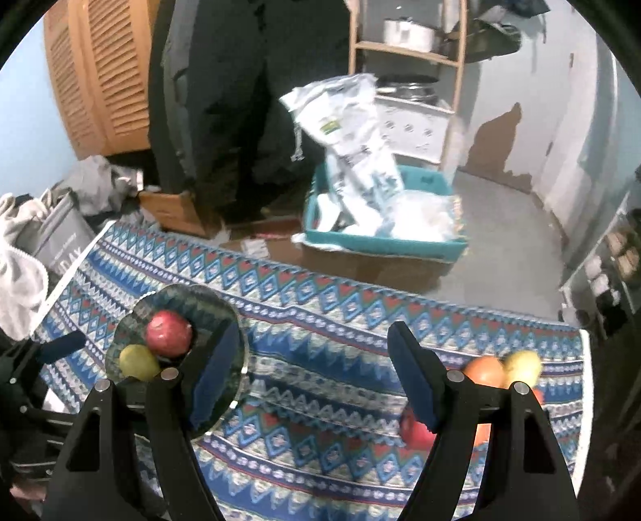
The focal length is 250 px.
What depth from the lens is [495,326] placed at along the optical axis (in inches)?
12.66

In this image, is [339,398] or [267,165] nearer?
[339,398]

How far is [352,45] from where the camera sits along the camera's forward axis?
1.537ft

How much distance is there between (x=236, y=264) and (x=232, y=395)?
226 mm

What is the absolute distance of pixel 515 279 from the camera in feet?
2.761

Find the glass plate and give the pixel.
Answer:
[210,306]

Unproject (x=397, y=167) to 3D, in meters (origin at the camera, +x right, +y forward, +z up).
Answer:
(0.211, 0.627, 0.253)

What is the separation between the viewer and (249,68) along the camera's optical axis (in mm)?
391

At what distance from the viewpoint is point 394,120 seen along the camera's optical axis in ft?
1.887

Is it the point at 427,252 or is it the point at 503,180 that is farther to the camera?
the point at 503,180

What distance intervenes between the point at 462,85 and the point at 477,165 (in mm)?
811

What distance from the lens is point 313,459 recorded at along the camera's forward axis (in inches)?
8.96

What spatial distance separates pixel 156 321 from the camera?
0.966ft

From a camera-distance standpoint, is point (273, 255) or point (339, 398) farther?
point (273, 255)

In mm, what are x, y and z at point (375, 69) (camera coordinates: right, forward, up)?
(214, 723, 713)

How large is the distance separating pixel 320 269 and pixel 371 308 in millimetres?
239

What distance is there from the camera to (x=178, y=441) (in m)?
0.044

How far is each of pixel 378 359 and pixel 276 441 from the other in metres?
0.171
